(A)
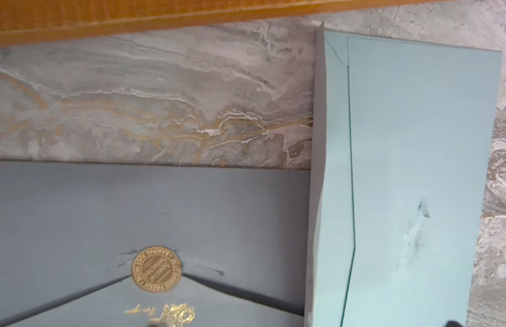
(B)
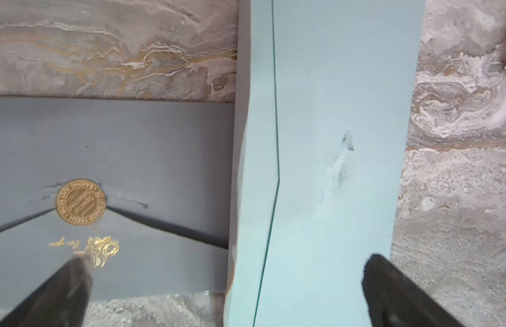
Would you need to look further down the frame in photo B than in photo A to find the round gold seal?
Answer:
no
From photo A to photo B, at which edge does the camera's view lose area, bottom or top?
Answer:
top
